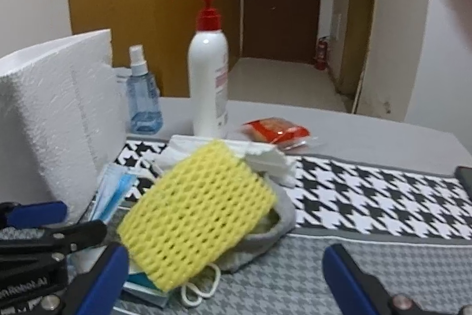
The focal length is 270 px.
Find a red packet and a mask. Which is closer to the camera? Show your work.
Red packet: pixel (276, 129), depth: about 34.2 cm
Mask: pixel (113, 194), depth: about 20.0 cm
Comparison: 20.0 < 34.2
Answer: mask
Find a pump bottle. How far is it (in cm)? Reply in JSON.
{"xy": [209, 69], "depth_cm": 28.6}
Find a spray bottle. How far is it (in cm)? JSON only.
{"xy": [142, 95], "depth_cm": 35.6}
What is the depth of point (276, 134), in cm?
33.5
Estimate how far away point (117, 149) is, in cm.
33.6
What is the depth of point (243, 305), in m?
0.18
